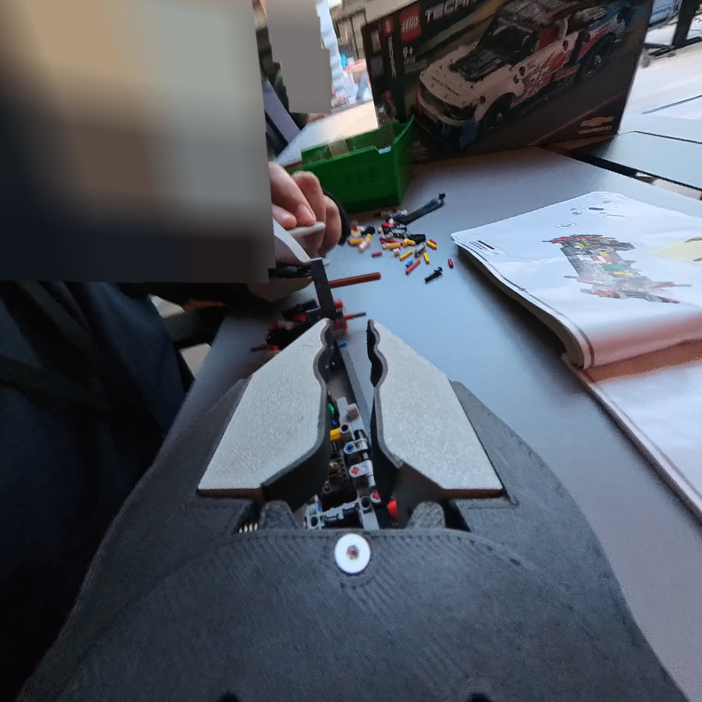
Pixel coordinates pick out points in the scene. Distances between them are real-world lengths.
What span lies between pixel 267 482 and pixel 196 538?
15 mm

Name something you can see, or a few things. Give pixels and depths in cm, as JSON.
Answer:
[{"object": "printed box", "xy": [513, 76], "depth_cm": 53.0}, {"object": "green bin", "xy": [357, 174], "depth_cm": 52.9}, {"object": "red-brown axle", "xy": [353, 279], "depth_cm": 32.0}, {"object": "upright dark beam", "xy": [322, 289], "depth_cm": 16.8}, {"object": "open booklet", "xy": [607, 285], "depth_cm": 23.2}]

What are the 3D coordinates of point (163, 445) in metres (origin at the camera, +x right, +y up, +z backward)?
(-0.178, -0.090, -0.279)

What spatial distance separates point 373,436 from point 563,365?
205mm

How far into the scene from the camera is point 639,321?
193mm

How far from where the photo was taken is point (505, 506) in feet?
0.200

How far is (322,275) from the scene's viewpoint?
0.558ft

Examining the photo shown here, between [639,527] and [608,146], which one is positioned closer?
[639,527]

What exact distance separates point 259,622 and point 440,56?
0.812 metres

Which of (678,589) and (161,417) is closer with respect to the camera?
(678,589)

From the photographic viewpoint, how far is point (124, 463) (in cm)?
27.0

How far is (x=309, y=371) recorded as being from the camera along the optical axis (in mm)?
99

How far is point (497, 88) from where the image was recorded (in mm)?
552

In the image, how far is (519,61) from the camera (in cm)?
51.4

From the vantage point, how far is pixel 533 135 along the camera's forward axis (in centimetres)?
56.9

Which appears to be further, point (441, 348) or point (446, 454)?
point (441, 348)

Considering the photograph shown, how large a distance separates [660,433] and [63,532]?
403 mm

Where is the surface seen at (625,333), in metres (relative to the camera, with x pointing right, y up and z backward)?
(0.179, 0.012, -0.192)
